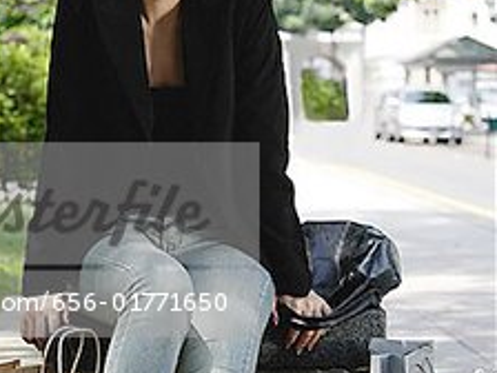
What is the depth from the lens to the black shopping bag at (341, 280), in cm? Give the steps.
Opposite edges: (281, 323), (392, 240)
Real span across the view ≈ 36.6 cm
Span in pixels = √((392 - 281)² + (323 - 240)²) = 139 px
Focal length ≈ 2010 px
Distance = focal length · real span / span in pixels = 2010 · 36.6 / 139 = 529.3 cm
